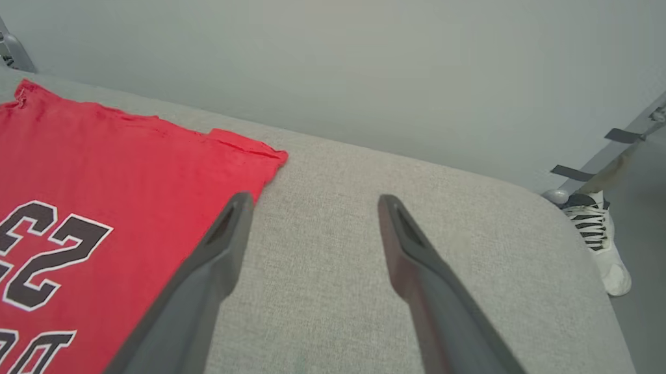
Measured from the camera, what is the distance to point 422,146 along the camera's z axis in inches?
21.66

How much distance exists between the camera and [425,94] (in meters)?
0.47

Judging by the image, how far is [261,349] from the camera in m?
0.23

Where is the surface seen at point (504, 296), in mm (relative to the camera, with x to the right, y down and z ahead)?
(151, 97, 300)

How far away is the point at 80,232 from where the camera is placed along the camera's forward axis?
0.800ft

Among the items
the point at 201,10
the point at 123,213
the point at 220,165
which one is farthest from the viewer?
the point at 201,10

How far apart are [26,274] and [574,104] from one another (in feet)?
2.09

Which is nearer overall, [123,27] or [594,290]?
[594,290]

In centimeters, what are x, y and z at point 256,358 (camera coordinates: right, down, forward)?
(-5.4, 12.0, 22.3)

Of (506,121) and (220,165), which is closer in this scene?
(220,165)

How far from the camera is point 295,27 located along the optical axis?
0.42 metres

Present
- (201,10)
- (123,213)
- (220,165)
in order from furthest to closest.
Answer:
(201,10), (220,165), (123,213)

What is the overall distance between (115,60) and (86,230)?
434 mm

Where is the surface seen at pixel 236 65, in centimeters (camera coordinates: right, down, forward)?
(-15.2, -19.3, 48.7)

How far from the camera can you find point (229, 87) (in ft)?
1.72

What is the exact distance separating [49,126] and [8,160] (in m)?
0.06

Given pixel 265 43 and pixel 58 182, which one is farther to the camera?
pixel 265 43

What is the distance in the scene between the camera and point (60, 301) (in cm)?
21.2

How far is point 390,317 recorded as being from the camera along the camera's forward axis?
262 mm

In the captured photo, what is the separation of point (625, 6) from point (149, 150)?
21.21 inches

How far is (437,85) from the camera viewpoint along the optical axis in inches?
18.08

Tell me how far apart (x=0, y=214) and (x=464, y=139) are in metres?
0.58

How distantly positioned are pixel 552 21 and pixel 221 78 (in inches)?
18.21
